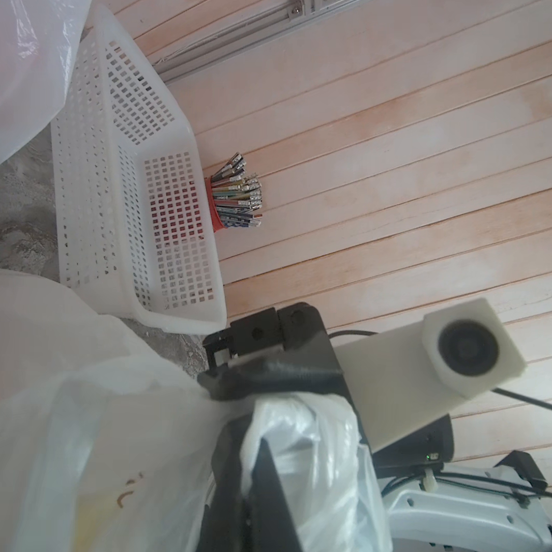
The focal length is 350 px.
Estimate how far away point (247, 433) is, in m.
0.087
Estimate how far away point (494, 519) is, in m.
0.295
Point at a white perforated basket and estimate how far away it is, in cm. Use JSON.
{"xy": [114, 189], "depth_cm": 32.5}
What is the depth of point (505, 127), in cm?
63.6
